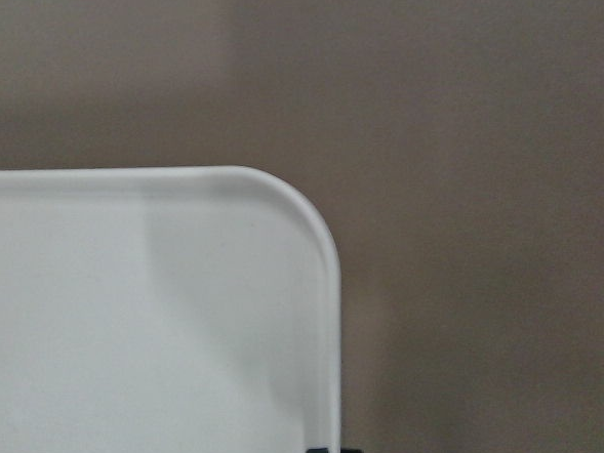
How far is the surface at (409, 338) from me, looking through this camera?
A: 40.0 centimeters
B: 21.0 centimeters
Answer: B
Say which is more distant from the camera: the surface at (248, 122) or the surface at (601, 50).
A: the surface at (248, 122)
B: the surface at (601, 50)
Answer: A
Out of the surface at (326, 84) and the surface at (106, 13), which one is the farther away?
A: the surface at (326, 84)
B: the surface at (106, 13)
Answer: B
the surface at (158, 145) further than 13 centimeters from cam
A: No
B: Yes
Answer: B
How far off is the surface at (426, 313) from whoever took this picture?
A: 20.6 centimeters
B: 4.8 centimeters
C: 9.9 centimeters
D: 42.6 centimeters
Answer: A
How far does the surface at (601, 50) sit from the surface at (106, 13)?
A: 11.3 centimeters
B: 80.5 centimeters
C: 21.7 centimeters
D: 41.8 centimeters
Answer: C
